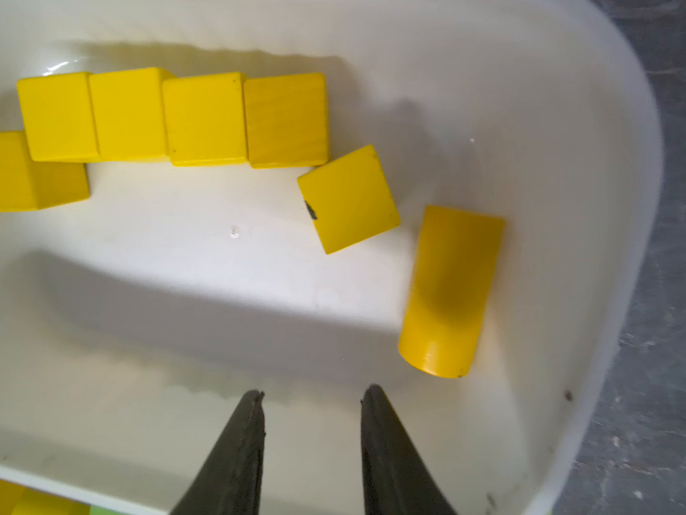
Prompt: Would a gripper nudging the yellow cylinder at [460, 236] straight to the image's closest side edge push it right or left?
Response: right

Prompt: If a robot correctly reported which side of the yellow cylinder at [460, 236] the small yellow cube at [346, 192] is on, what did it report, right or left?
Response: left

